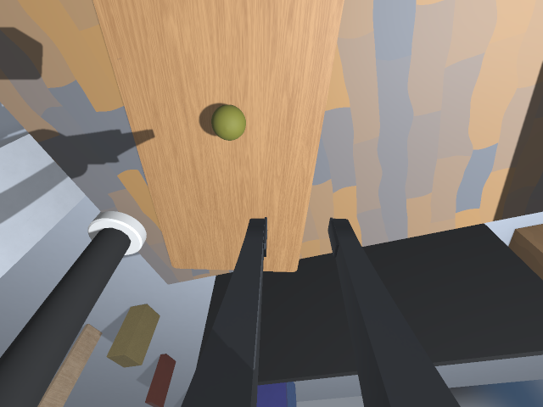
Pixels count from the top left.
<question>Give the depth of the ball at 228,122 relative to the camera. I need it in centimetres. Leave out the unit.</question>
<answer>28.9</answer>
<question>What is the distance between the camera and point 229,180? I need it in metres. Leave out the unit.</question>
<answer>0.385</answer>
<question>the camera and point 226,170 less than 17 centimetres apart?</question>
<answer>no</answer>
